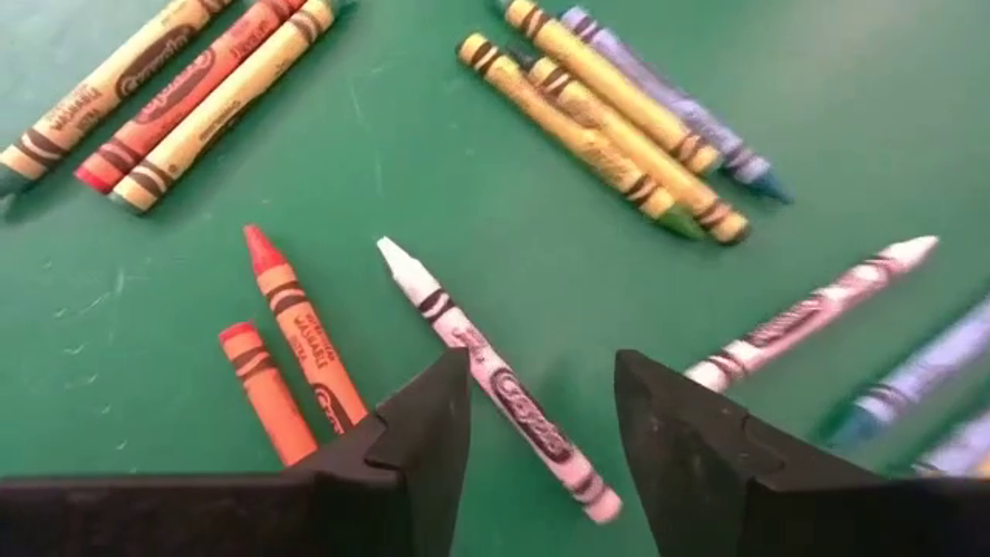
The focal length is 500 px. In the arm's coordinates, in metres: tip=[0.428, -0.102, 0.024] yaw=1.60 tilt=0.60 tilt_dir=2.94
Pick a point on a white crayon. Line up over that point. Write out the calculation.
White crayon: at (562, 457)
Spot straight below the gripper: (522, 376)
Gap right in the picture ≈ 0.009 m
Gap up in the picture ≈ -0.021 m
Picture right, in the arm's axes = (cos(yaw), sin(yaw)) = (cos(1.60), sin(1.60)) = (-0.029, 1.000)
Picture up, in the arm's axes = (-sin(yaw), cos(yaw)) = (-1.000, -0.029)
Move = gap right × picture right + gap up × picture up = 0.009 × (-0.029, 1.000) + (-0.021) × (-1.000, -0.029) = (0.021, 0.010) m
New position = tip + move = (0.428, -0.102) + (0.021, 0.010) = (0.449, -0.092) m
Length of the move = √(0.021² + 0.010²) = 0.023 m
Lined up to begin with (within 0.02 m)? 0.023 ≥ 0.02, so no
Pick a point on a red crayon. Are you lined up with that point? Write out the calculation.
Red crayon: at (109, 164)
Spot straight below the gripper: (522, 376)
Gap right in the picture ≈ -0.109 m
Gap up in the picture ≈ 0.052 m
Picture right, in the arm's axes = (cos(yaw), sin(yaw)) = (cos(1.60), sin(1.60)) = (-0.029, 1.000)
Picture up, in the arm's axes = (-sin(yaw), cos(yaw)) = (-1.000, -0.029)
Move = gap right × picture right + gap up × picture up = -0.109 × (-0.029, 1.000) + 0.052 × (-1.000, -0.029) = (-0.049, -0.111) m
New position = tip + move = (0.428, -0.102) + (-0.049, -0.111) = (0.379, -0.213) m
Length of the move = √((-0.049)² + (-0.111)²) = 0.121 m
Lined up (within 0.02 m)? 0.121 ≥ 0.02, so no
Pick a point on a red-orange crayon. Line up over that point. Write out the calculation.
Red-orange crayon: at (259, 376)
Spot straight below the gripper: (522, 376)
Gap right in the picture ≈ -0.065 m
Gap up in the picture ≈ -0.001 m
Picture right, in the arm's axes = (cos(yaw), sin(yaw)) = (cos(1.60), sin(1.60)) = (-0.029, 1.000)
Picture up, in the arm's axes = (-sin(yaw), cos(yaw)) = (-1.000, -0.029)
Move = gap right × picture right + gap up × picture up = -0.065 × (-0.029, 1.000) + (-0.001) × (-1.000, -0.029) = (0.003, -0.065) m
New position = tip + move = (0.428, -0.102) + (0.003, -0.065) = (0.431, -0.167) m
Length of the move = √(0.003² + (-0.065)²) = 0.065 m
Lined up to begin with (within 0.02 m)? 0.065 ≥ 0.02, so no
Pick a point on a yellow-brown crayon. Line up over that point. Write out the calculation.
Yellow-brown crayon: at (160, 39)
Spot straight below the gripper: (522, 376)
Gap right in the picture ≈ -0.101 m
Gap up in the picture ≈ 0.091 m
Picture right, in the arm's axes = (cos(yaw), sin(yaw)) = (cos(1.60), sin(1.60)) = (-0.029, 1.000)
Picture up, in the arm's axes = (-sin(yaw), cos(yaw)) = (-1.000, -0.029)
Move = gap right × picture right + gap up × picture up = -0.101 × (-0.029, 1.000) + 0.091 × (-1.000, -0.029) = (-0.088, -0.104) m
New position = tip + move = (0.428, -0.102) + (-0.088, -0.104) = (0.340, -0.206) m
Length of the move = √((-0.088)² + (-0.104)²) = 0.136 m
Lined up to begin with (within 0.02 m)? 0.136 ≥ 0.02, so no
